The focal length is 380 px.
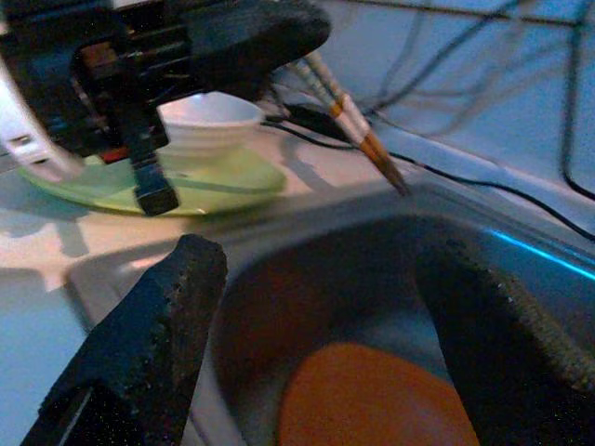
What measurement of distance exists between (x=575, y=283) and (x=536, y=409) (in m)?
0.363

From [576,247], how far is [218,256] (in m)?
0.405

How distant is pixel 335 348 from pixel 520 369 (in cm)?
34.9

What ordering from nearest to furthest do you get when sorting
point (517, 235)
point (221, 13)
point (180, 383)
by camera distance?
point (180, 383) < point (221, 13) < point (517, 235)

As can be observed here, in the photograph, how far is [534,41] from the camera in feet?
1.282

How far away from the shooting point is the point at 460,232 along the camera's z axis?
0.397 metres

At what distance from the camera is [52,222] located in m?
0.263

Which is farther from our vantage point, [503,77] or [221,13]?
[503,77]

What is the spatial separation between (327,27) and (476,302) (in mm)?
114

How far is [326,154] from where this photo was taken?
1.657 ft

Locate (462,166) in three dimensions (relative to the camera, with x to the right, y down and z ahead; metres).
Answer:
(0.223, -0.069, 0.485)

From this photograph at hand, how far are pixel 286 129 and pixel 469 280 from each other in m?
0.502

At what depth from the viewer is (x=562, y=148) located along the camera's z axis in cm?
40.1

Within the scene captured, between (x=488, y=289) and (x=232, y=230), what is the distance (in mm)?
234

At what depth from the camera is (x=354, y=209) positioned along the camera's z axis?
0.372 metres

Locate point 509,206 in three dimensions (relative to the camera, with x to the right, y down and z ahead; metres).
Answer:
(0.256, -0.015, 0.435)

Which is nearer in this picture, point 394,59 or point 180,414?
point 180,414

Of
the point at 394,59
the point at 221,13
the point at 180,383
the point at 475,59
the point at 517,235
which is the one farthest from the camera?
the point at 394,59

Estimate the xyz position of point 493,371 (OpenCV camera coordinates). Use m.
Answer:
(0.038, 0.029, 0.071)

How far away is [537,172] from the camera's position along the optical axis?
43.2cm

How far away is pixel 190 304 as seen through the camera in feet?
0.248

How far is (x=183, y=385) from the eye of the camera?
0.073 m

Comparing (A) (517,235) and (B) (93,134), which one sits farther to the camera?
(A) (517,235)
